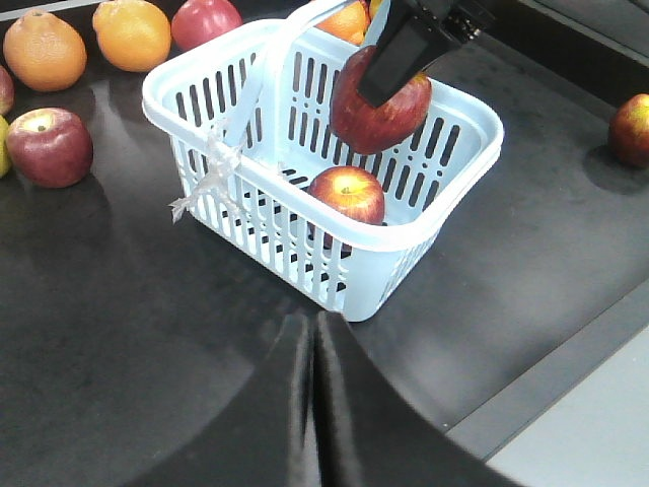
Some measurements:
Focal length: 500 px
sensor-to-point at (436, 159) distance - 0.46 metres
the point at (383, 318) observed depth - 0.45 metres
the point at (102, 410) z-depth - 0.38 metres
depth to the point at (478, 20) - 0.31 metres
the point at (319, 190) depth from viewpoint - 0.45 metres
